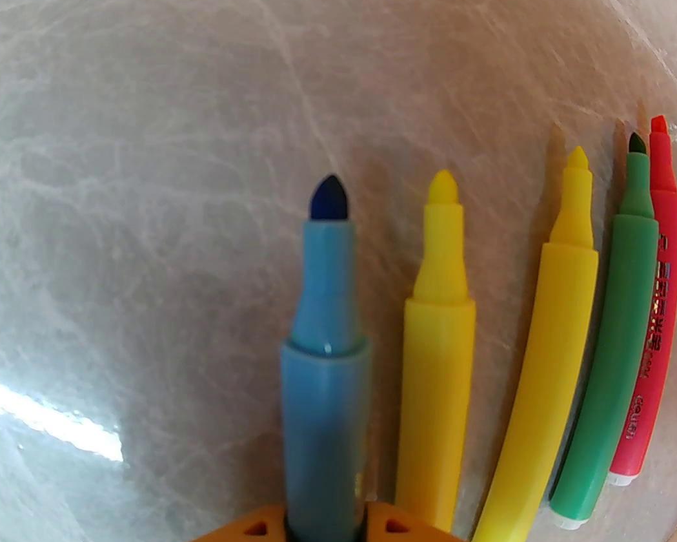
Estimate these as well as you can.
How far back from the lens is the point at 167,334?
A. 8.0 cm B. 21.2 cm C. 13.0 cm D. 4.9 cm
A
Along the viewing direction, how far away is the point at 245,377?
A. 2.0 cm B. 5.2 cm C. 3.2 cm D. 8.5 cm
D
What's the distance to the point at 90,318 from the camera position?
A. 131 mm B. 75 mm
B
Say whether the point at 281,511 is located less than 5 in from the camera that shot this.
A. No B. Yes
B
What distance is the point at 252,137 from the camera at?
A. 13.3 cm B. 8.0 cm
B
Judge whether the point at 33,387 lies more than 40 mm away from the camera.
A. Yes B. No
A
